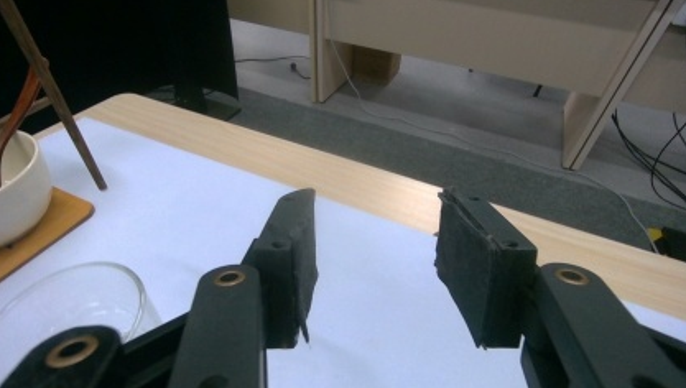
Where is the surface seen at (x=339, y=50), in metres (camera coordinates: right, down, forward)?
(-0.016, -0.725, 1.795)

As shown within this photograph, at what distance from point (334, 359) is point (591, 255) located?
0.277 meters

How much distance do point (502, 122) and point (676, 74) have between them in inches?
26.79

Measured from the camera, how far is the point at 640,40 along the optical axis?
1.131 m

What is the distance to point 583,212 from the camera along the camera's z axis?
131.2 centimetres

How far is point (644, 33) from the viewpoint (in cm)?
111.7

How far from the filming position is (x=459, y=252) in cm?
8.8

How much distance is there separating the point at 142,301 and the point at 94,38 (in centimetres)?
142.8

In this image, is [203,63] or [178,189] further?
[203,63]

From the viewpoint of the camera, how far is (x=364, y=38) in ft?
5.048

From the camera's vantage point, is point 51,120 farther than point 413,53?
No

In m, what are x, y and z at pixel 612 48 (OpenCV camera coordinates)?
(0.910, -0.491, 1.189)

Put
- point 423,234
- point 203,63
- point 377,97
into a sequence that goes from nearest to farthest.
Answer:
1. point 423,234
2. point 203,63
3. point 377,97

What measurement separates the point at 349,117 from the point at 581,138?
991 millimetres

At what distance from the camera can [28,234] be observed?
1.058 feet

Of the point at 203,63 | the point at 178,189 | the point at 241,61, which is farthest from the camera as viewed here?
the point at 241,61

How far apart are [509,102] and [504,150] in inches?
18.53

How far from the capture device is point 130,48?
1.379 meters

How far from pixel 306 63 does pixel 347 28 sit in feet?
2.296

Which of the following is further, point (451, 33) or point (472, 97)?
point (472, 97)

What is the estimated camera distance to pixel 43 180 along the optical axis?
1.012 feet

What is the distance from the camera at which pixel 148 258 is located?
1.026ft

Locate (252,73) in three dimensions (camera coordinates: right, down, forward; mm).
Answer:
(-525, -702, 2072)
